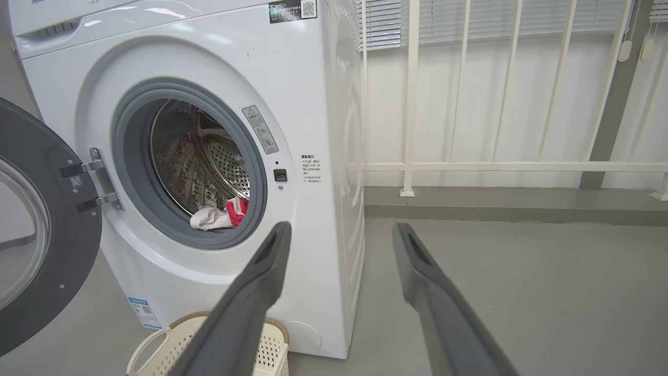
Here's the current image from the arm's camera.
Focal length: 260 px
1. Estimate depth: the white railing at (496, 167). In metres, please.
About 1.261m
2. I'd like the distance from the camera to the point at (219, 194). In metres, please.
About 0.913m
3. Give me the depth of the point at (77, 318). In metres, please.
About 0.830m
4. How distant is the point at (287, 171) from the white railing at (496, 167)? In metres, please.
About 1.218m
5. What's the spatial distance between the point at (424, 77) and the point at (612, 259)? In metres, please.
About 1.085m
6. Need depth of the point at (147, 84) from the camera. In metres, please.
About 0.443m
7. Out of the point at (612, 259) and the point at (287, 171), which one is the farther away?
The point at (612, 259)
